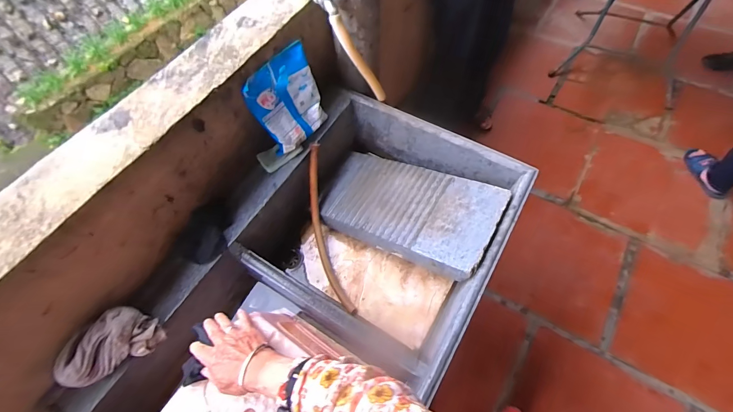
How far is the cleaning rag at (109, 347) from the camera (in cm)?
61.0
